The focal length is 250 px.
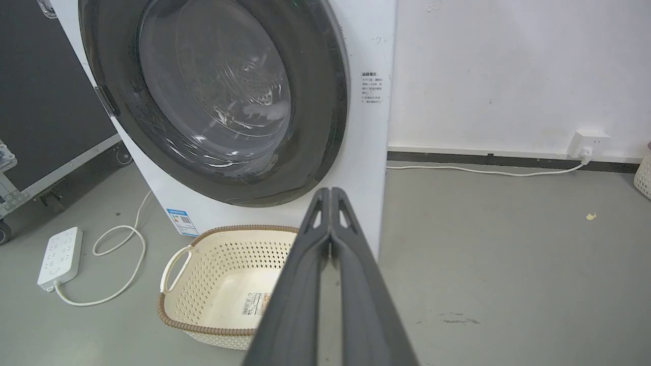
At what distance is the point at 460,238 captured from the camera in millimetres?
706

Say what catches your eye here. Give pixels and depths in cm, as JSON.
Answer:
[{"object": "wall socket", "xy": [588, 140], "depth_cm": 79.2}]

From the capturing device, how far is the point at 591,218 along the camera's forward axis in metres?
0.707

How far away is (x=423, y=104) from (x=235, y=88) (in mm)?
675

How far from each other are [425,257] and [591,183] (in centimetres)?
69.9

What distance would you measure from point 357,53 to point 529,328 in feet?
2.125

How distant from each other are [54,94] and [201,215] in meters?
0.812

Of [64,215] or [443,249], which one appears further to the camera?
[64,215]

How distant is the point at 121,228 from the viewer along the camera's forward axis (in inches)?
34.11

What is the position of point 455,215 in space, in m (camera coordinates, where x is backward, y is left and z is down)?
(-0.780, -0.417, 0.109)

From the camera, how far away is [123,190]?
3.503ft

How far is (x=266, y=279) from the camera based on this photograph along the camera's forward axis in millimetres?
647

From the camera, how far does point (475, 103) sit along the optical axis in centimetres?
84.2

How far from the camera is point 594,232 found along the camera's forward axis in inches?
26.30

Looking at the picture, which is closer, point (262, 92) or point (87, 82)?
point (262, 92)

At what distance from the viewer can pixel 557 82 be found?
749mm

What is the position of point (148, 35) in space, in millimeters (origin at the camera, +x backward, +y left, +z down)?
(-419, 304, -251)

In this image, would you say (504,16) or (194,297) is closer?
(194,297)
